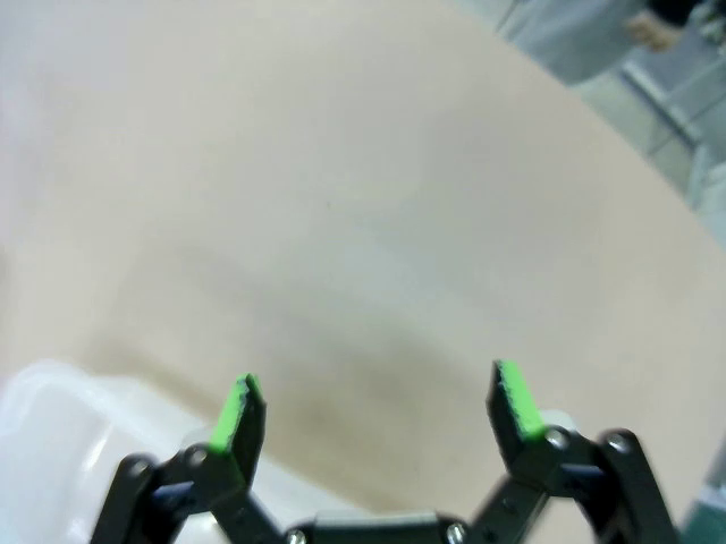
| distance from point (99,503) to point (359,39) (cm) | 39.9 |
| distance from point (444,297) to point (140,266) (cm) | 20.1 |
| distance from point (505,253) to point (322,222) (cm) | 12.4 |
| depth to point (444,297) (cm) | 26.2 |
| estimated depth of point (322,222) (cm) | 25.7 |
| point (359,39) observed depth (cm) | 27.2 |
